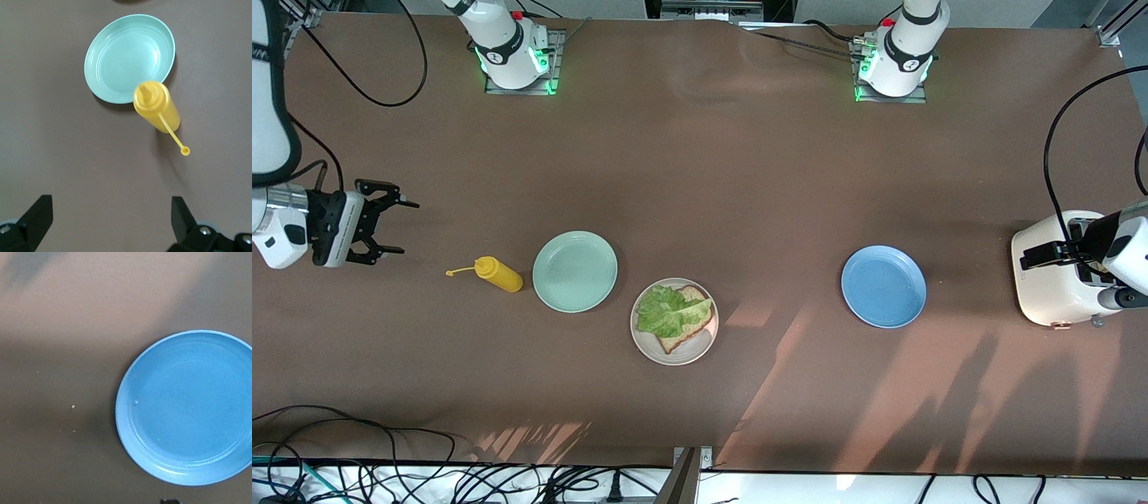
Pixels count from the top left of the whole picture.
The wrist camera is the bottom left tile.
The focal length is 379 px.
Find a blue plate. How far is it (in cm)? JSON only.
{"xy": [196, 406], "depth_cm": 47.9}
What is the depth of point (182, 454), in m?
0.490
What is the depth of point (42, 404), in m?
0.487
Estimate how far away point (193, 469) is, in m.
0.488
